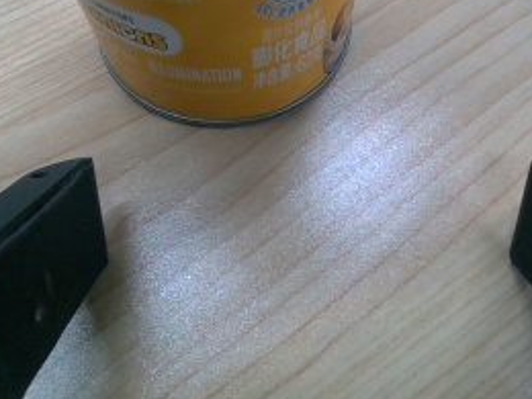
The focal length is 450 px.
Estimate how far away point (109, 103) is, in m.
0.114
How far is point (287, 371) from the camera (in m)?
0.090
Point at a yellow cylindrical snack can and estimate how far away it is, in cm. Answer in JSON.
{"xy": [215, 23], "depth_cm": 8.0}
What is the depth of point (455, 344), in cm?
9.2
